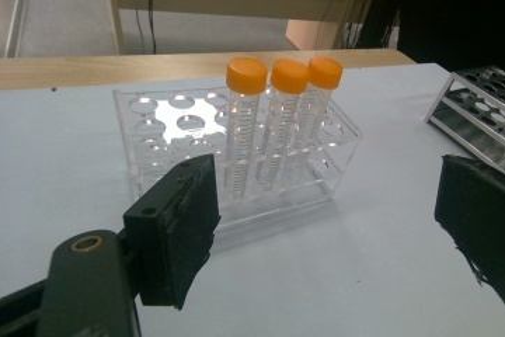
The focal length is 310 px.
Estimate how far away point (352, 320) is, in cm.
19.7
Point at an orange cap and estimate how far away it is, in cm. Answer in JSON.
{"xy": [247, 69], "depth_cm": 15.3}
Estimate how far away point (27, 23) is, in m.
1.645
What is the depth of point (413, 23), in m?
1.347
